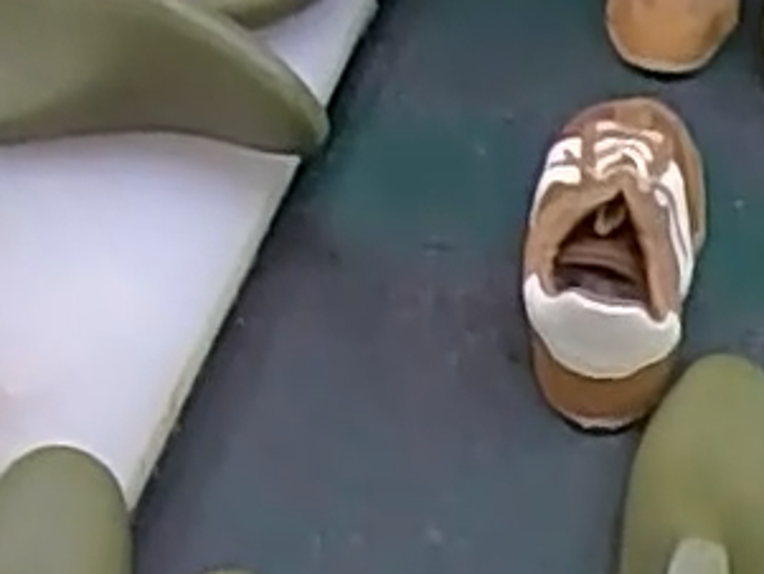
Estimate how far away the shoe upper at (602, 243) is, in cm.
86.6
